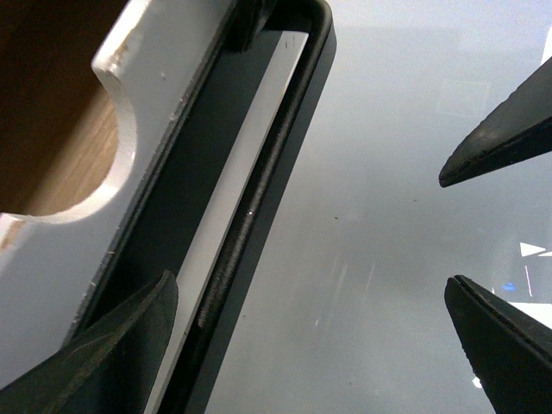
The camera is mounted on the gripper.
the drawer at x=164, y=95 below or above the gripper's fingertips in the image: above
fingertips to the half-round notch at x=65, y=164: 16.6 centimetres
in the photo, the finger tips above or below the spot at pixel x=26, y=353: above
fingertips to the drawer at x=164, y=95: 6.6 centimetres
